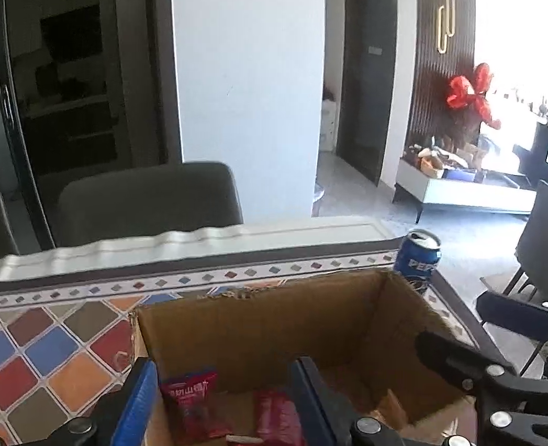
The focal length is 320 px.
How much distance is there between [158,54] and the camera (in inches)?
40.70

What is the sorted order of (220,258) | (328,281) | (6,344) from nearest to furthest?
(328,281) → (6,344) → (220,258)

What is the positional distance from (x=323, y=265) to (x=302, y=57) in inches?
39.57

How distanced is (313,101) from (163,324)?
1265 millimetres

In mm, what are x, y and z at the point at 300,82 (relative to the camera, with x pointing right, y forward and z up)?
(124, 1252, 588)

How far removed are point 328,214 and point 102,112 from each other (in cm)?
227.8

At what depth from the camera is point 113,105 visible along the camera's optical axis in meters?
1.30

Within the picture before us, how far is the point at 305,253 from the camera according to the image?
0.56m

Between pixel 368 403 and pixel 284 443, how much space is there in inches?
4.33

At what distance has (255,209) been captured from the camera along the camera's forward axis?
1.49m

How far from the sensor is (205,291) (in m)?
0.46

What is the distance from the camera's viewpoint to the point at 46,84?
2.47m

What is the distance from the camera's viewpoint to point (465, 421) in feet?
0.94

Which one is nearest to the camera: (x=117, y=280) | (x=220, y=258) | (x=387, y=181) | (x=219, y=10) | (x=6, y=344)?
(x=6, y=344)

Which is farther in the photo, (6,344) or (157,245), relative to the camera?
(157,245)

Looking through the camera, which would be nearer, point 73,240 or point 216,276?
point 216,276

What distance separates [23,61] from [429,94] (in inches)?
145.58

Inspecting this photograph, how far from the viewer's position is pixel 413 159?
7.411 ft

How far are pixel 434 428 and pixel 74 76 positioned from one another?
3546 mm

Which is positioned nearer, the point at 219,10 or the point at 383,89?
the point at 219,10

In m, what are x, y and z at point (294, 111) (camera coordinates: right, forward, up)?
(0.097, 1.312, 0.472)

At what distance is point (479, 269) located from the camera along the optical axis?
1876 mm

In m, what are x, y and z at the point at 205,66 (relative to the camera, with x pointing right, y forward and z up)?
(-0.232, 1.116, 0.610)
